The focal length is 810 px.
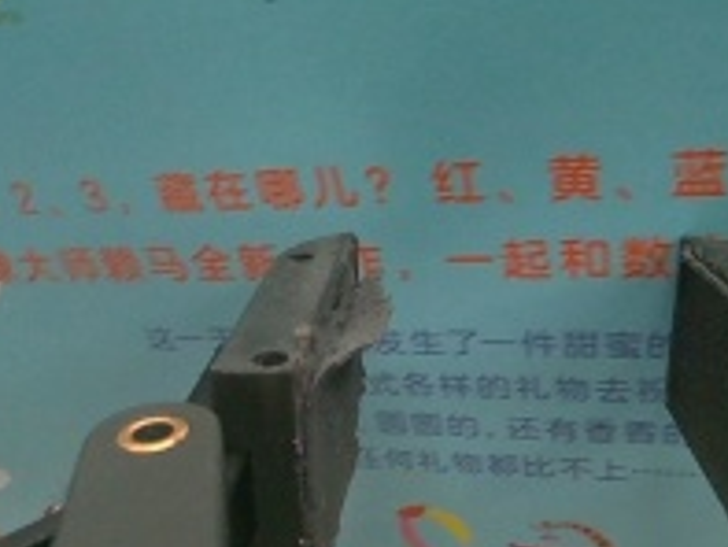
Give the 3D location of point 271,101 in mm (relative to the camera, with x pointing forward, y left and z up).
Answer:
(100, 11, 21)

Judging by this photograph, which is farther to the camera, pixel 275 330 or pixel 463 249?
pixel 463 249

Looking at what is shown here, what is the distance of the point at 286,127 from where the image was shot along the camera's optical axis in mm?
101

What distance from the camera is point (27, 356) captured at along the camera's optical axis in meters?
0.142

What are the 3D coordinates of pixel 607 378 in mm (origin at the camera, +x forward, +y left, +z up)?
(111, -35, -15)

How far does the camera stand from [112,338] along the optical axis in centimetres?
13.2

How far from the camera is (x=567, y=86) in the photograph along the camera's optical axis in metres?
0.089

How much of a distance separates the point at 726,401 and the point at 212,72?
71 millimetres

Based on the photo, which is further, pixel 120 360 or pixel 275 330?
pixel 120 360

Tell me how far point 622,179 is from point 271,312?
0.043 m

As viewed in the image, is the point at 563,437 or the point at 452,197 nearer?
the point at 452,197

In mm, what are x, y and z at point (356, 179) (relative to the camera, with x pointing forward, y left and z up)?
(101, 1, 12)

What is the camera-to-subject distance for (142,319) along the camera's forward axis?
128 millimetres

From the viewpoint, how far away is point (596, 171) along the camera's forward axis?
0.092 meters

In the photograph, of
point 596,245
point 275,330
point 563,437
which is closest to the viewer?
point 275,330

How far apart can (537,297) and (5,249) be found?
0.269 ft

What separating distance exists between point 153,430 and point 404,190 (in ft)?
0.145

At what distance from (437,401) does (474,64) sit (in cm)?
5.2

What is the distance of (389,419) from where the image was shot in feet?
0.405

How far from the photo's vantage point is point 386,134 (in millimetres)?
98

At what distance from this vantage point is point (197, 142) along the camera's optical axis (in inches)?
4.15

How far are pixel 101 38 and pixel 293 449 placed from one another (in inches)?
2.38

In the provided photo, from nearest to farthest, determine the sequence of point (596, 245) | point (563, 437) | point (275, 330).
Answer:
point (275, 330) → point (596, 245) → point (563, 437)
